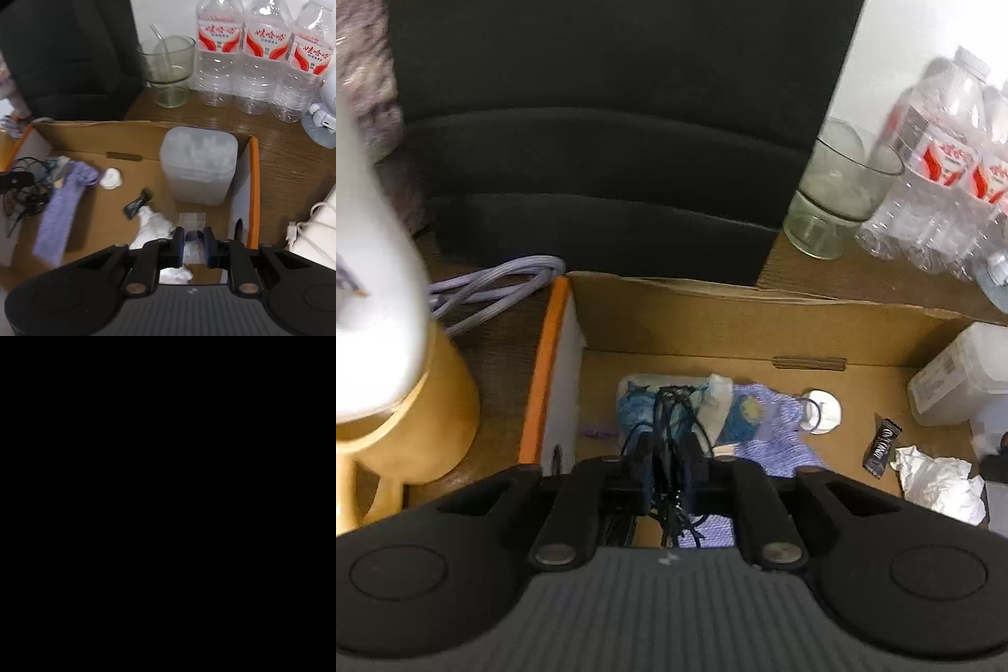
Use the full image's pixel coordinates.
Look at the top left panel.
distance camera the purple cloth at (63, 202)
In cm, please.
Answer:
20.3 cm
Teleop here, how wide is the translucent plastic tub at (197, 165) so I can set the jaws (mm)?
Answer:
66 mm
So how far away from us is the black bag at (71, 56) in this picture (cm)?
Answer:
17.4 cm
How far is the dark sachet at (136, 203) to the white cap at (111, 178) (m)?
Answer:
0.050 m
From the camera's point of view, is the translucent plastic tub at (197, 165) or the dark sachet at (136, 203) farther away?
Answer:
the dark sachet
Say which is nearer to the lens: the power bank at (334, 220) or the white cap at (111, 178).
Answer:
the power bank
